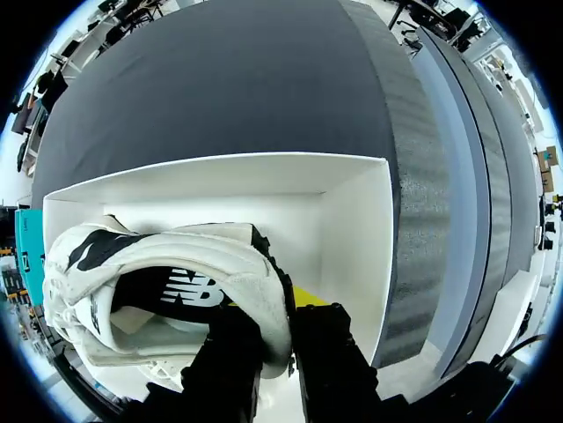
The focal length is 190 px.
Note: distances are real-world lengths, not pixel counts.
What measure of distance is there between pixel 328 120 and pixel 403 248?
212mm

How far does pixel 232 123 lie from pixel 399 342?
1.490 feet

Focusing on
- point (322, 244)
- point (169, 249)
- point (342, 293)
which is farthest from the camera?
point (322, 244)

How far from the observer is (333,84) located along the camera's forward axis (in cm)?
22.7

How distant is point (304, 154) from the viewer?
0.080 metres

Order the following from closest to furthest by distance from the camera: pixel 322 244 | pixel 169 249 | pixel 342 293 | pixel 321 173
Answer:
pixel 169 249 < pixel 321 173 < pixel 342 293 < pixel 322 244

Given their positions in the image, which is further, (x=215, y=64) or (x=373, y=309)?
(x=215, y=64)

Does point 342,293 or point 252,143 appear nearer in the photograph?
point 342,293

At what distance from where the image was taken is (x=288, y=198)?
0.730ft

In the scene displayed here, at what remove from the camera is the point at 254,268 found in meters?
0.087

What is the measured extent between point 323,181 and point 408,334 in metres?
0.327

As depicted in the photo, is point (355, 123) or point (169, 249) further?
point (355, 123)

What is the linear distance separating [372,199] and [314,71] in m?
0.257

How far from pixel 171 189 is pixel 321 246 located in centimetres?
18.0

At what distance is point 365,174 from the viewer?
101 millimetres

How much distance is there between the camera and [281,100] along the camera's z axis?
226 millimetres

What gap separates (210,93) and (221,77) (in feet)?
0.117

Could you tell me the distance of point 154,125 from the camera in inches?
8.87

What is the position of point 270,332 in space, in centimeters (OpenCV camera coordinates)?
(-0.4, 5.5, 7.5)

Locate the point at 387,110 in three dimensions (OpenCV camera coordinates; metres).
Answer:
(0.172, -0.169, 0.226)

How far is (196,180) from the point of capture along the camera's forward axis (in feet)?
0.414

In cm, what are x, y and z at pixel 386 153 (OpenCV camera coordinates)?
(15.3, -9.0, 22.5)

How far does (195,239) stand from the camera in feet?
0.302
